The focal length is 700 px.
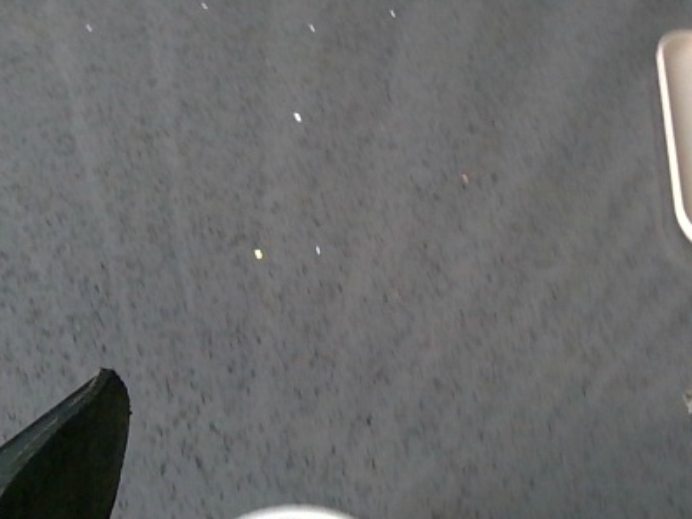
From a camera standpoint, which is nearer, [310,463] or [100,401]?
[100,401]

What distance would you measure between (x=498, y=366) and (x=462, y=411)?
3.4 centimetres

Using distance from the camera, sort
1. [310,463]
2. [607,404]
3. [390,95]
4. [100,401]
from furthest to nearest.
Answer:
[390,95], [607,404], [310,463], [100,401]

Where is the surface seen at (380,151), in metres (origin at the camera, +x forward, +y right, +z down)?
(0.438, 0.021, -0.068)

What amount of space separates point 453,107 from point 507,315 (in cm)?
16.3

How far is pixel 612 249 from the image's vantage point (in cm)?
41.1

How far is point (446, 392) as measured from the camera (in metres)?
0.345

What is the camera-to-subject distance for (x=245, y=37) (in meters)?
0.491

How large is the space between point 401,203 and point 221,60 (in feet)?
0.549

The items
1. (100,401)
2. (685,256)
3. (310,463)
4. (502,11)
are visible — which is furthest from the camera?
(502,11)

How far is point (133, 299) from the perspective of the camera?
1.173 feet

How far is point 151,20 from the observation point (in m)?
0.493

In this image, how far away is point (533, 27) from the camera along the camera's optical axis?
0.535 m

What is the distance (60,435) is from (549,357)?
1.035 ft

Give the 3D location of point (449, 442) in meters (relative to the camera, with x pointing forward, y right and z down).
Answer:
(0.330, 0.049, 0.086)

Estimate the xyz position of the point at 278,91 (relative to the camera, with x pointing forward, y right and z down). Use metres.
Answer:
(0.461, -0.045, -0.111)

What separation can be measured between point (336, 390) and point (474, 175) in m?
0.171

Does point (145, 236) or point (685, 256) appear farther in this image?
point (685, 256)

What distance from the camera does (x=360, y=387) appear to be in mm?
342

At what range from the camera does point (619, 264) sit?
0.405m

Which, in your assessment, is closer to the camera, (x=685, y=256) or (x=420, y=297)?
(x=420, y=297)

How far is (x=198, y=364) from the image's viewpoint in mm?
340

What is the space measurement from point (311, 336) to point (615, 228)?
201 millimetres
